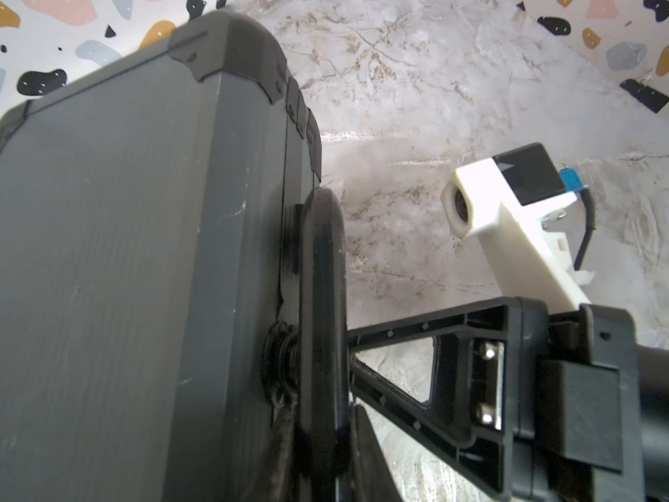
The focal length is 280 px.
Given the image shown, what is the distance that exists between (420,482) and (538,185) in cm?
22.0

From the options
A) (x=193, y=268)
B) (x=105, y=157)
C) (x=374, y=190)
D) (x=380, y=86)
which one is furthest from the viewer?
(x=380, y=86)

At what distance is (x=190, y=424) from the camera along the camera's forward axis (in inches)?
2.99

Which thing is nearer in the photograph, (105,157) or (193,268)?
(193,268)

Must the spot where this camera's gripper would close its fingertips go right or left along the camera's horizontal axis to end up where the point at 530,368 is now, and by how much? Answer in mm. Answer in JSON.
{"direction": "right", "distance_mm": 74}

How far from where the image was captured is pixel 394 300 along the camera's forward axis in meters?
0.27

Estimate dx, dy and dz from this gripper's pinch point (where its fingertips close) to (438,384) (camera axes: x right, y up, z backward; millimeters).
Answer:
(47, 1, -25)

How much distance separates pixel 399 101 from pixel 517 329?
11.81 inches

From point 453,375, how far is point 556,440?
0.117ft

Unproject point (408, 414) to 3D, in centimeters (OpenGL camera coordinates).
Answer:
(3.1, -6.4, -11.7)

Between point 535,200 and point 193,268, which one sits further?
point 535,200

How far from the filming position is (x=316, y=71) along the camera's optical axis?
1.119ft

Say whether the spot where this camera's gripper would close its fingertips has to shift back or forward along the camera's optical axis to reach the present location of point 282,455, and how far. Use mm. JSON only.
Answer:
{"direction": "back", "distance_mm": 31}

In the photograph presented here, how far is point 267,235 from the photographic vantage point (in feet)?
0.37

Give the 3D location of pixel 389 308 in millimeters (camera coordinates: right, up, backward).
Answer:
(51, -51, -263)

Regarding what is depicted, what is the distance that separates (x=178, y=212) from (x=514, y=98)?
1.324 feet

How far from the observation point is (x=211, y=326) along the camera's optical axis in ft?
0.28

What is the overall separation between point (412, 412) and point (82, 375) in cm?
12.7

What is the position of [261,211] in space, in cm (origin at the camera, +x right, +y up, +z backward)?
(-3.0, 1.5, -11.3)

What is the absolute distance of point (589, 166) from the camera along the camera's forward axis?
1.095ft

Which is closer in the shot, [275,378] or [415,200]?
[275,378]

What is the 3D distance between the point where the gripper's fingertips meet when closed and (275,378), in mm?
21

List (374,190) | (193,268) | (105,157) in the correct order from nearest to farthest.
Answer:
(193,268)
(105,157)
(374,190)

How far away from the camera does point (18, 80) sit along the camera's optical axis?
0.30m

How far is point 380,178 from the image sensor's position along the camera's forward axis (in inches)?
11.98

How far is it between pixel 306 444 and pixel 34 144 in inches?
9.25

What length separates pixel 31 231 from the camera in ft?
0.47
